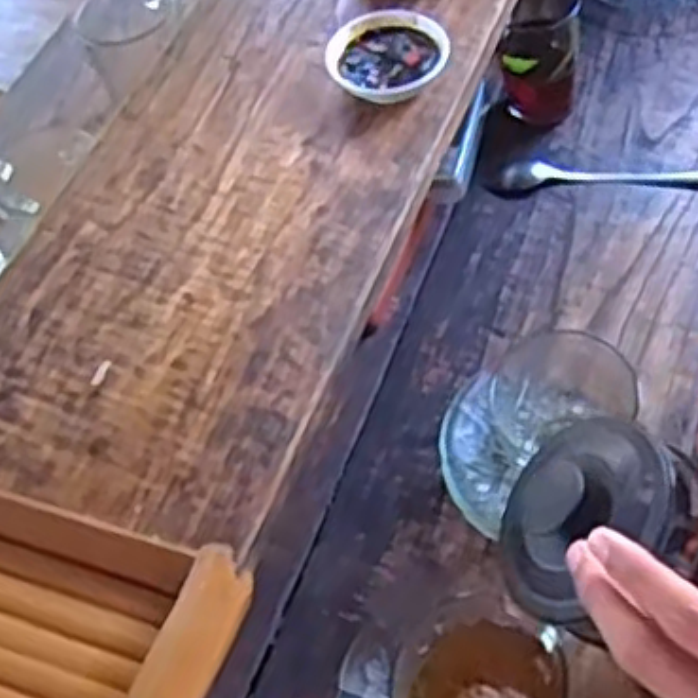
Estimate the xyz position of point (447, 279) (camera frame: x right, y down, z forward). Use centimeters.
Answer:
(6.7, -4.8, 73.1)

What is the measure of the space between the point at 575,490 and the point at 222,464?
165 mm

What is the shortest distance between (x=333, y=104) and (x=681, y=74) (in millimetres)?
328

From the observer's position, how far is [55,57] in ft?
3.04

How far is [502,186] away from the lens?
0.77m

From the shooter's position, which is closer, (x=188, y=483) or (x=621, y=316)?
(x=188, y=483)

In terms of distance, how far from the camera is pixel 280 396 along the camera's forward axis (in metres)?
0.52

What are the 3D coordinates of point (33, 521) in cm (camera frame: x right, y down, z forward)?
(-13.5, 7.3, 49.2)

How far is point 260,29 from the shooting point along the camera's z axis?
67.2 centimetres

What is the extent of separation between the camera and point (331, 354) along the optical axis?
1.737ft

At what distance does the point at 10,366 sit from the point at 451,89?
0.935ft

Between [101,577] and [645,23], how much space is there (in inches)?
24.06

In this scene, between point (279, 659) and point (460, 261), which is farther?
point (460, 261)

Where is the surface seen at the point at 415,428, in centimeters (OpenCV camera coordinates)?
(4.1, 4.8, 66.9)

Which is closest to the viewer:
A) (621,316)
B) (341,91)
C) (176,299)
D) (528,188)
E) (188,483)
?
(188,483)

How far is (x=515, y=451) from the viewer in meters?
0.63

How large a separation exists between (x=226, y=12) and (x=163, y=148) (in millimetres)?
125

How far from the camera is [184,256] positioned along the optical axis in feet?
1.90

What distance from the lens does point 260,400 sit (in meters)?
0.52

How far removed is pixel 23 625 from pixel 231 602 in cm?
10.3

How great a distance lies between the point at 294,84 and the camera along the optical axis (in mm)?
643

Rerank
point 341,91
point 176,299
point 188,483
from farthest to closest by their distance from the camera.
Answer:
point 341,91, point 176,299, point 188,483

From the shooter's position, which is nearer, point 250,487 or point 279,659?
point 250,487
